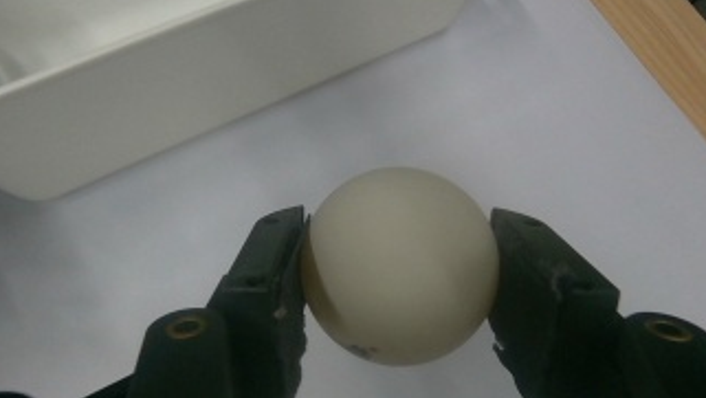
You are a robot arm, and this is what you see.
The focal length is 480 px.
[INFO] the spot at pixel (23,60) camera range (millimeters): 253
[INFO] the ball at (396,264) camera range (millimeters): 86
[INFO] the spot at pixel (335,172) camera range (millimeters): 263
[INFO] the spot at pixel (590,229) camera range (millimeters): 273
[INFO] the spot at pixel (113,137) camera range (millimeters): 210
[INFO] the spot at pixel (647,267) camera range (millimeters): 270
